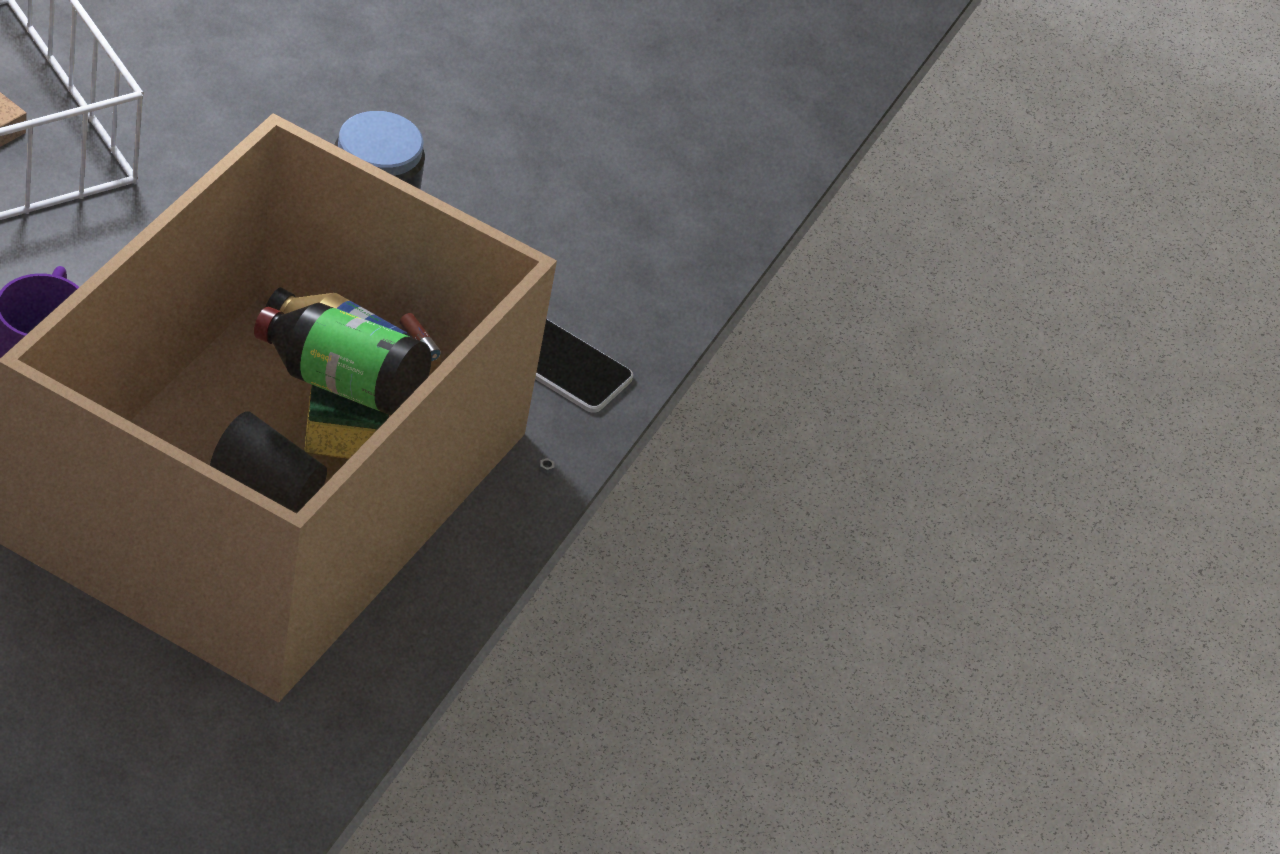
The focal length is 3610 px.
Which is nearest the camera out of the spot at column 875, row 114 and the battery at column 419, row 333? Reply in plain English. Between the spot at column 875, row 114 and the battery at column 419, row 333, the lens is nearest to the battery at column 419, row 333.
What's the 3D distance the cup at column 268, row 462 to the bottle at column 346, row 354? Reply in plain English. A straight line from the cup at column 268, row 462 to the bottle at column 346, row 354 would be 0.13 metres long.
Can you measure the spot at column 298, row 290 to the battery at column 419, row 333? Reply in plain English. Measured in 3D, the distance from the spot at column 298, row 290 to the battery at column 419, row 333 is 0.21 metres.
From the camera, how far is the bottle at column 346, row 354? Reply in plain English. Relative to the camera, the bottle at column 346, row 354 sits at a depth of 3.10 metres.
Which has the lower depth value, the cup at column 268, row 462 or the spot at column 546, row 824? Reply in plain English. Between the cup at column 268, row 462 and the spot at column 546, row 824, the one more in the foreground is the cup at column 268, row 462.
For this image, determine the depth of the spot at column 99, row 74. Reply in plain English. The distance from the camera to the spot at column 99, row 74 is 3.57 metres.
